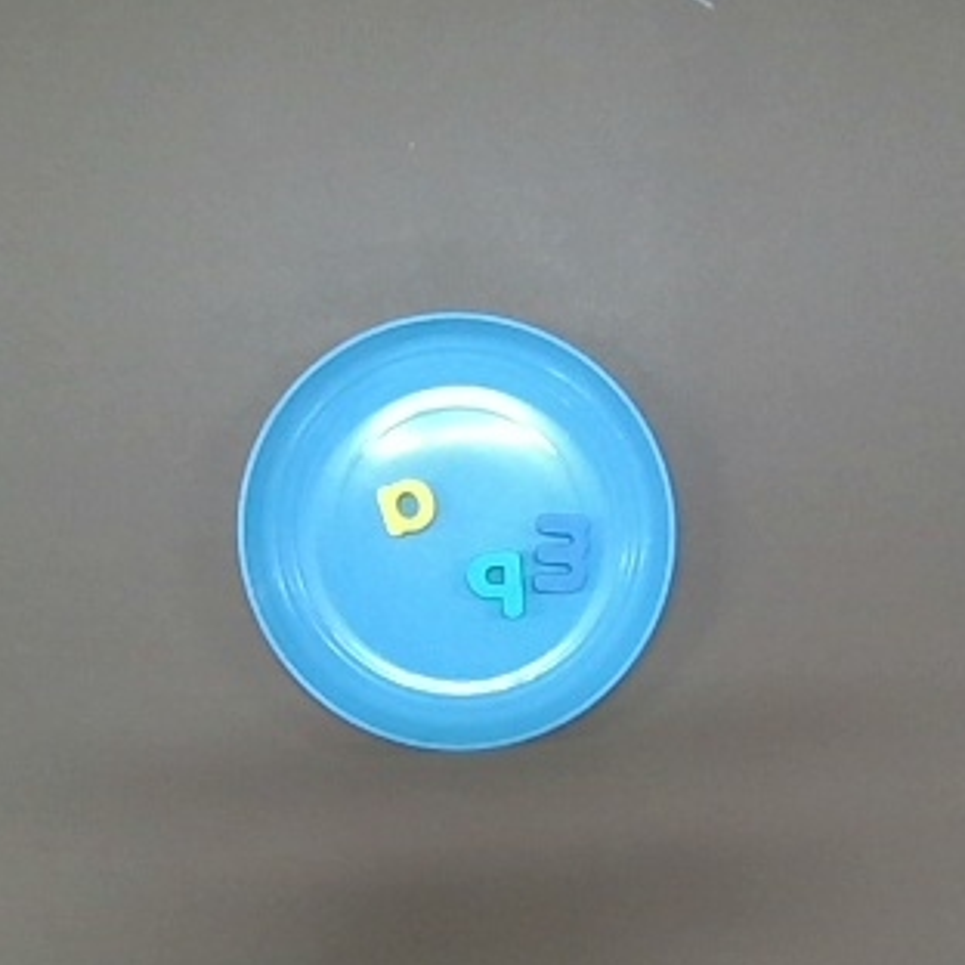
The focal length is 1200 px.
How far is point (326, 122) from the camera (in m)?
0.537
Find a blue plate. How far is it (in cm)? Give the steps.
Position in the image: (329, 592)
Edge pixels: (457, 313), (457, 750)
Span in pixels = 750 - 313 = 437 px
Physical span ≈ 19.8 cm
Distance from the camera = focal length × physical span / span in pixels = 1200 × 19.8 / 437 = 54.4 cm
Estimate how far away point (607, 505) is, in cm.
55.8
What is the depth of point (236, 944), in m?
0.593
